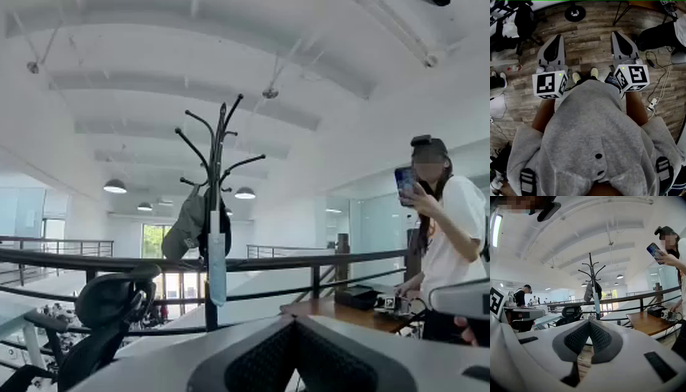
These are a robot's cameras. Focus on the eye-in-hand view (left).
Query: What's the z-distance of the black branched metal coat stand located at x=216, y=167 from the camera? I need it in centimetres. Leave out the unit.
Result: 78.8
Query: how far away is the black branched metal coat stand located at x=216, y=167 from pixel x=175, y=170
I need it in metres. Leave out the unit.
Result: 5.400
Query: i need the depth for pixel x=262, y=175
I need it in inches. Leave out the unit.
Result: 233.8
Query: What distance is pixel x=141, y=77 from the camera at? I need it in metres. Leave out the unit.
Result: 3.136
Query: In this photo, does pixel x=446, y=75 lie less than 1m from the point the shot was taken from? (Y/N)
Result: N
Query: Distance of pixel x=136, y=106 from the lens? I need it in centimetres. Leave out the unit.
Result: 376.2
